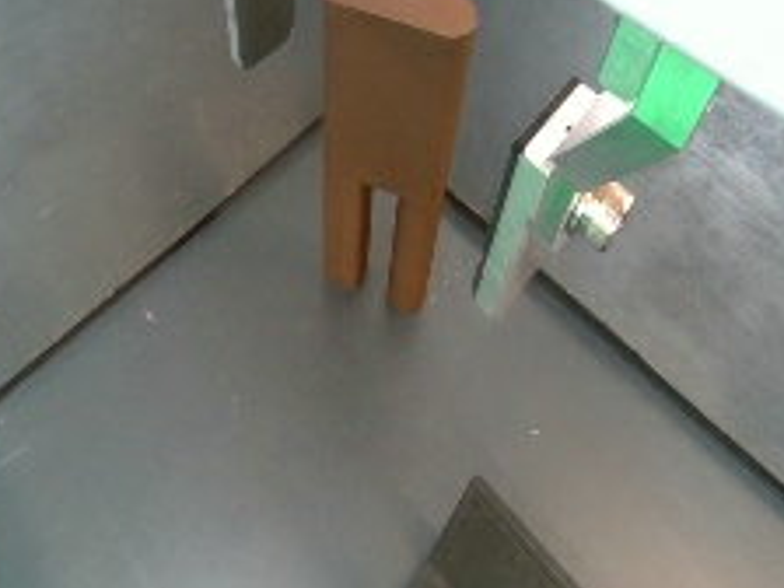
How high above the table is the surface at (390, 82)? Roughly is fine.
approx. 5 inches

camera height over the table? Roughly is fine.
approx. 11 inches

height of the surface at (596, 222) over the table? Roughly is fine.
approx. 8 inches

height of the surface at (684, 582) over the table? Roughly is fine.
approx. 0 inches

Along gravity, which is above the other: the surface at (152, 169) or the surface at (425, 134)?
the surface at (425, 134)

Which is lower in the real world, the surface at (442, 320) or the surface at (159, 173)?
the surface at (442, 320)

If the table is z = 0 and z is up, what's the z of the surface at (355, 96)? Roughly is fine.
approx. 5 inches

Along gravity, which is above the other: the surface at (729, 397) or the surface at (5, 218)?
the surface at (5, 218)

